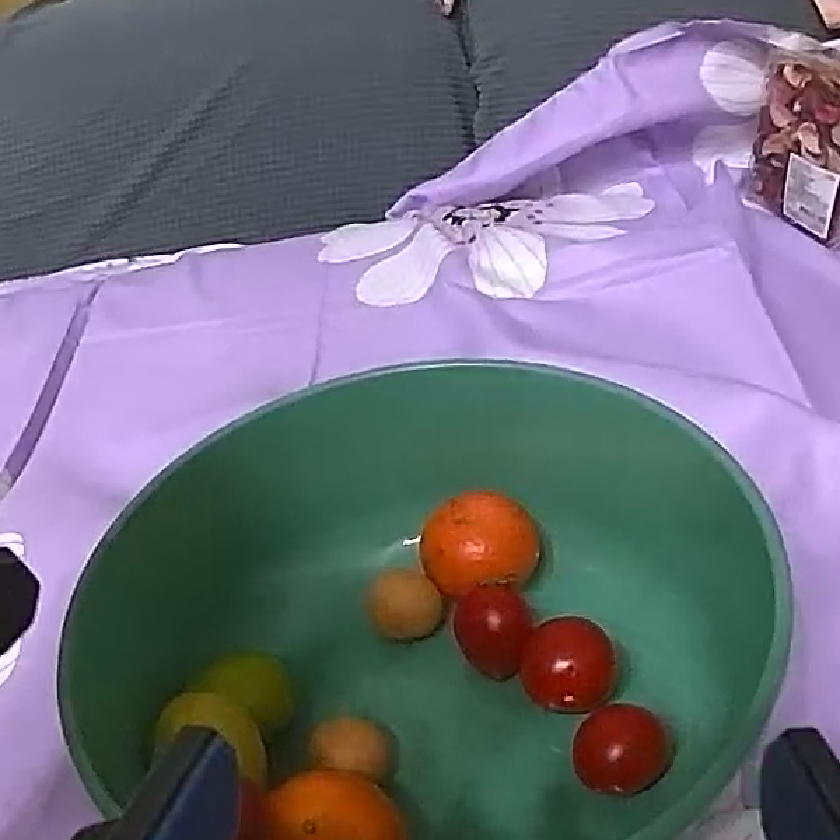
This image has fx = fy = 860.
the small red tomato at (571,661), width 30 mm.
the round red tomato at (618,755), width 29 mm.
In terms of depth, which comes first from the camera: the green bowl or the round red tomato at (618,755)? The round red tomato.
